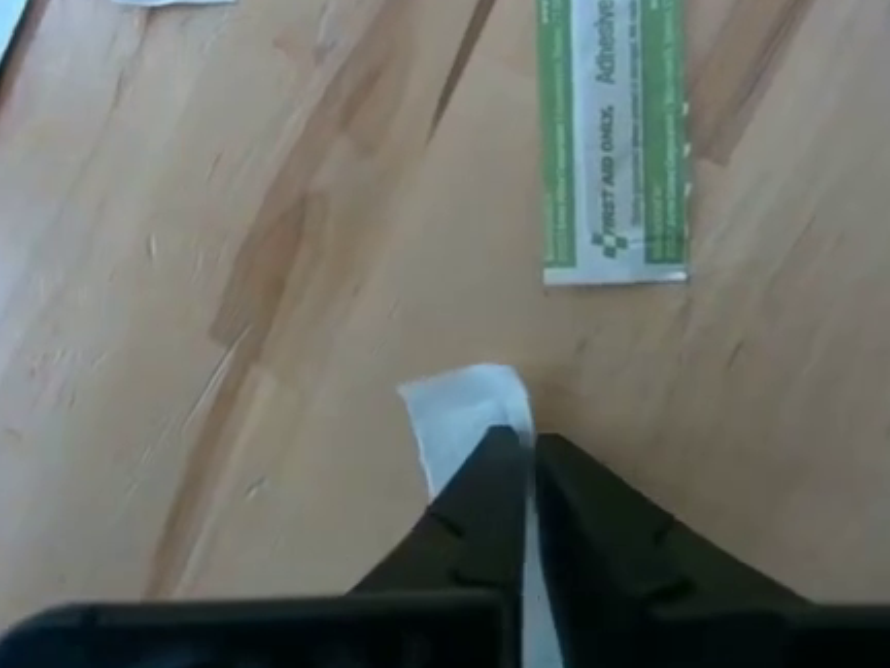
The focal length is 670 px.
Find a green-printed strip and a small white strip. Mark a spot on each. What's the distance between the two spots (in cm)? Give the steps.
Green-printed strip: pixel (614, 122), depth ≈ 10.1 cm
Small white strip: pixel (470, 411), depth ≈ 11.1 cm
Gap in the image plane ≈ 5.0 cm
Depth gap = 11.1 - 10.1 = 1.0 cm
Total distance = sqrt(gap in the image plane^2 + depth gap^2) = sqrt(5.0^2 + 1.0^2) = 5.1 cm
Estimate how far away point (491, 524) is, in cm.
7.3
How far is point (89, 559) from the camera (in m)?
0.131
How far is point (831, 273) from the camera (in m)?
0.097
